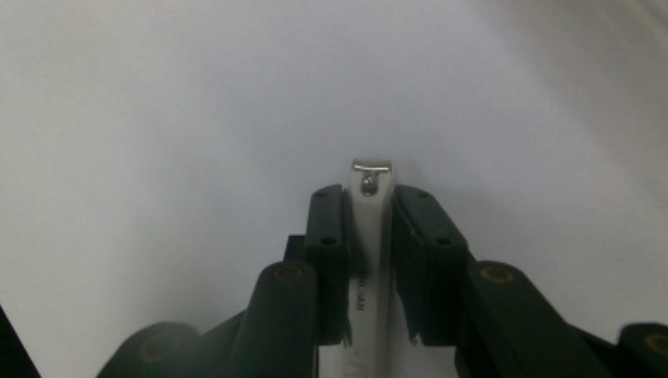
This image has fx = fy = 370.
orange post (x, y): Not visible.
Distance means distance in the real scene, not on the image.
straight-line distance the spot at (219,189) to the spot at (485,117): 85mm.
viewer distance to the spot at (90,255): 131mm.
